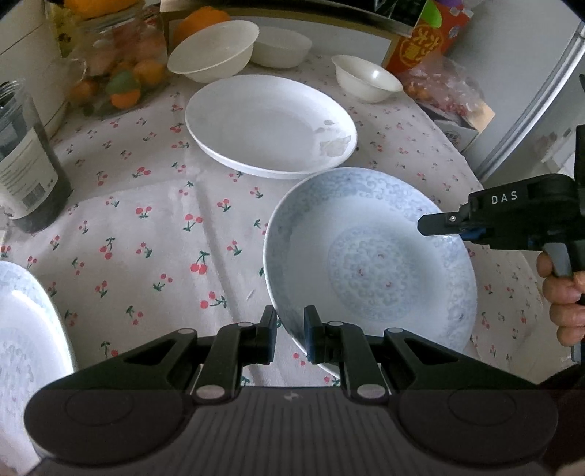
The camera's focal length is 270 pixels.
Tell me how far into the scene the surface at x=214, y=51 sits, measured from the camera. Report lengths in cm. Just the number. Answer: 27
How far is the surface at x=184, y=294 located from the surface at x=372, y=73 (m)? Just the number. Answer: 0.43
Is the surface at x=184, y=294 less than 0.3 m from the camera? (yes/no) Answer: Yes
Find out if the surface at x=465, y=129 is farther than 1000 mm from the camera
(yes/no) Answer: No
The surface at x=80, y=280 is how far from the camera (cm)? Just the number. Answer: 15
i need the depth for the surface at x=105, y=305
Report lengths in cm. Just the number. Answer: 15
